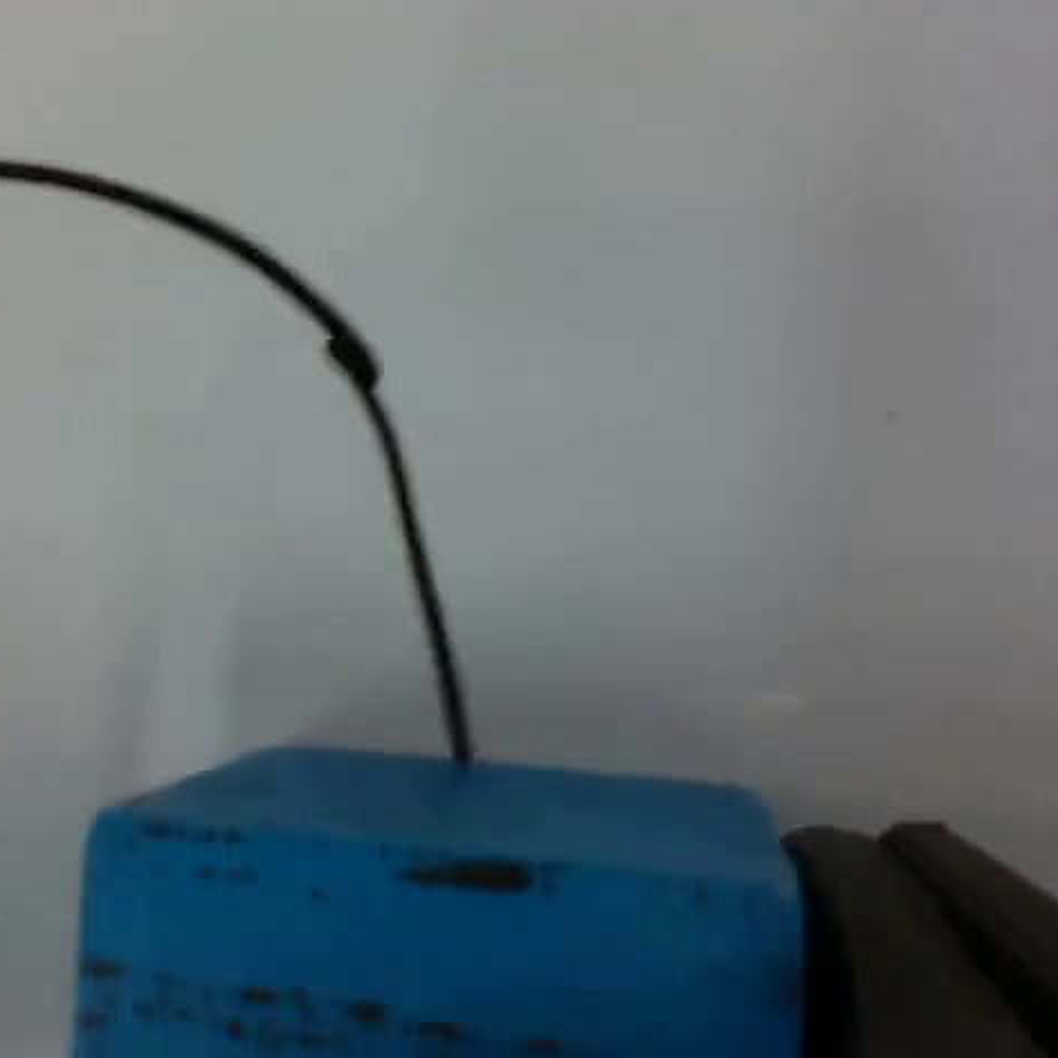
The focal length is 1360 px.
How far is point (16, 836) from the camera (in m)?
0.17
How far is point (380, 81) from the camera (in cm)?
16.7
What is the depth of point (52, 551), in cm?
17.1
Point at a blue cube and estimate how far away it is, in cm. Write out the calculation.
Position in the image: (439, 915)
Opposite edges: (81, 903), (800, 903)
Span in pixels = 800 − 81 = 719 px
Actual span ≈ 5.6 cm
Depth = focal length × actual span ÷ span in pixels = 1360 × 5.6 ÷ 719 = 10.6 cm
